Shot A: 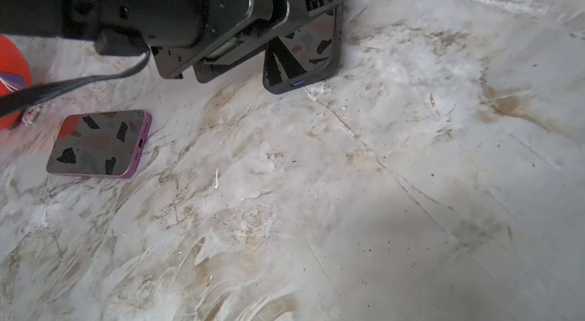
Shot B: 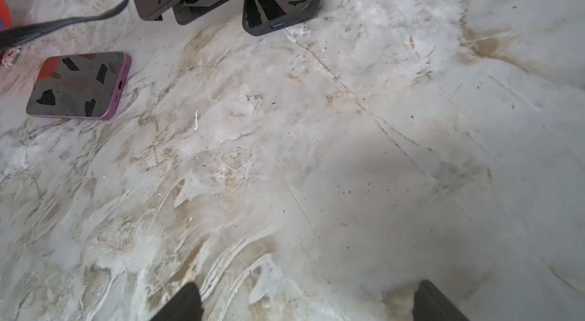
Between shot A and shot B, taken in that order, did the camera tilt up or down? down
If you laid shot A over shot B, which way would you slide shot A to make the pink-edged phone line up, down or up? up
